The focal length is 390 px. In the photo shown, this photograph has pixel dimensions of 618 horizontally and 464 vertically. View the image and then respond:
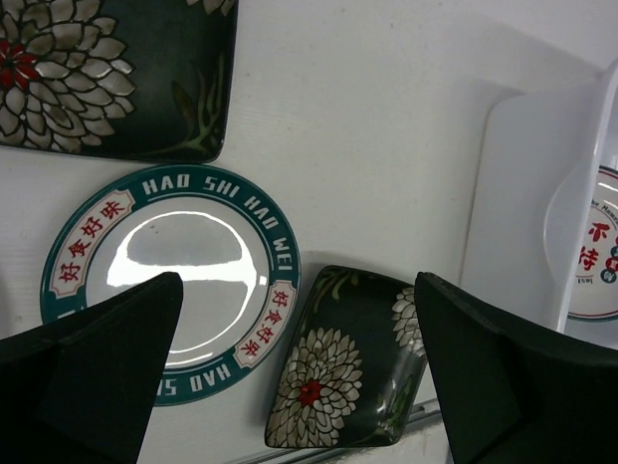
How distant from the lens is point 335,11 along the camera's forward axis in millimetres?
352

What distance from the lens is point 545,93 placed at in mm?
405

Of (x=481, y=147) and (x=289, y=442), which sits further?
(x=481, y=147)

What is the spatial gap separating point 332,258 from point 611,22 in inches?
22.34

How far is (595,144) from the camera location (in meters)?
0.343

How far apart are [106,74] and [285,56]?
143mm

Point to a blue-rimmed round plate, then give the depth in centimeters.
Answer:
[190,253], 32.1 centimeters

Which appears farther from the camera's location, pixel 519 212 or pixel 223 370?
pixel 519 212

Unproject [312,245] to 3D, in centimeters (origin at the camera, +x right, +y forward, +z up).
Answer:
(0.4, 38.3, -1.3)

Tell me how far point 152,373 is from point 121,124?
21.0 cm

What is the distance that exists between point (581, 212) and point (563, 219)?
0.054 ft

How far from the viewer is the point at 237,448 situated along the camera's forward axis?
382 mm

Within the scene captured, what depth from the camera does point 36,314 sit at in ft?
0.911

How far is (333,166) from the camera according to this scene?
0.379 m

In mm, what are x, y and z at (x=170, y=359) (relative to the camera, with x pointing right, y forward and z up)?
(-118, 329, -109)

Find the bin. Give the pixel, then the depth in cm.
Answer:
(518, 191), 41.7 cm

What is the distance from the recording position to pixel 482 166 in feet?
1.546

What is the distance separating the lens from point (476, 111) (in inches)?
18.20

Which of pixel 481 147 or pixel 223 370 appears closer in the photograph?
pixel 223 370
